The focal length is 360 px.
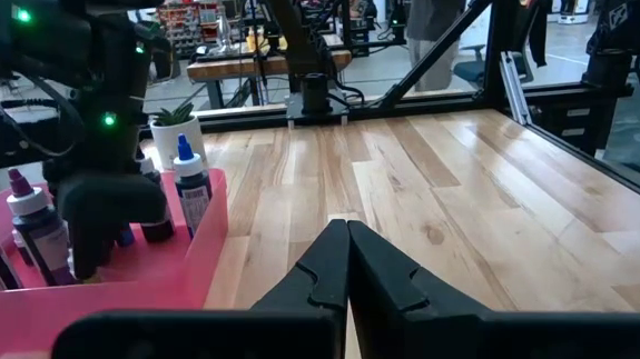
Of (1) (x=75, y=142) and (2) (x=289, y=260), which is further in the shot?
(2) (x=289, y=260)

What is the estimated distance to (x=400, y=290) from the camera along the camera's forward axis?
0.210ft

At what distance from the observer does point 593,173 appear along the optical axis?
48.6 cm

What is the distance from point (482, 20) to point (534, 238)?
541 millimetres

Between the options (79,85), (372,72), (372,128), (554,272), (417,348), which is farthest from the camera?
(372,72)

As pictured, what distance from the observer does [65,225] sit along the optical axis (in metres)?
0.349

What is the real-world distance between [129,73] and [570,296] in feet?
1.334

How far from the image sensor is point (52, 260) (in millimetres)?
343

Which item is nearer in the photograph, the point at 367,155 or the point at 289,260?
the point at 289,260

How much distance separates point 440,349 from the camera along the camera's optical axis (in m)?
0.045

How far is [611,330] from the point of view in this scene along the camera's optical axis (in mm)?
35

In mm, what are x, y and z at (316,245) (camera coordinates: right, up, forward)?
(-1, -16, 85)

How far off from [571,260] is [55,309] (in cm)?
44.4

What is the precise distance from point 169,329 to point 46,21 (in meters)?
0.273

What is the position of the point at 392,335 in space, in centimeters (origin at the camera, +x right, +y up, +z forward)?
(1.3, -2.7, 6.3)

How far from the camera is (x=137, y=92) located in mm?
298

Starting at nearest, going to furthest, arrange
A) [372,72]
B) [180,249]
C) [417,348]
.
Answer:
1. [417,348]
2. [180,249]
3. [372,72]

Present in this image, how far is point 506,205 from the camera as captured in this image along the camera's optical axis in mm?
434

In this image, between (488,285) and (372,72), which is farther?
(372,72)

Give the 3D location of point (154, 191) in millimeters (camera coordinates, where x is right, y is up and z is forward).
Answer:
(-121, -9, 261)

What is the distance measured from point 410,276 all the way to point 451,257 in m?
0.313

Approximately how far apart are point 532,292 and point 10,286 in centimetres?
45.6

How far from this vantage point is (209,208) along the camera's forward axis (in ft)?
1.181
